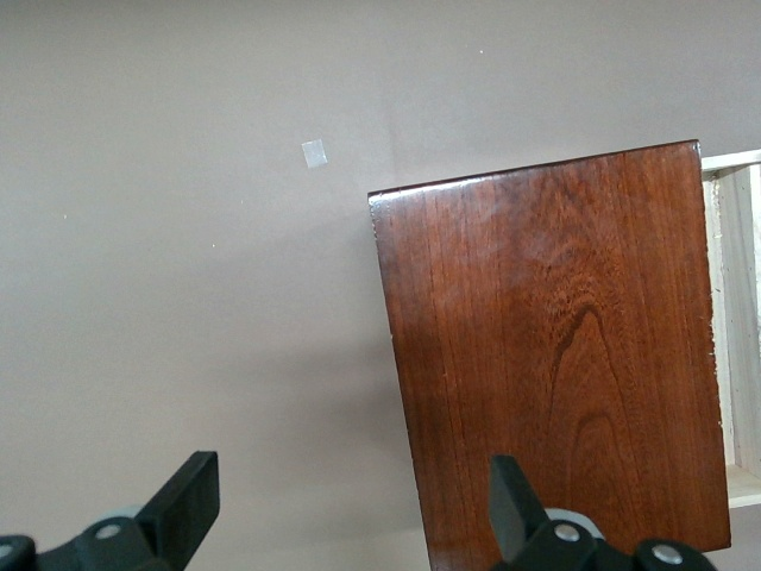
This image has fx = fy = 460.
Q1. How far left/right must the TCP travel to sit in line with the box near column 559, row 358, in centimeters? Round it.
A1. From here, 15 cm to the right.

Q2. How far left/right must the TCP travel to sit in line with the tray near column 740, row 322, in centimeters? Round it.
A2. From here, 35 cm to the right.

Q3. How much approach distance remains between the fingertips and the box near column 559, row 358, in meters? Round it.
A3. Looks like 0.20 m.

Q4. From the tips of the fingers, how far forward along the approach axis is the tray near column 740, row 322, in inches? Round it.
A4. That'd be 11 in.

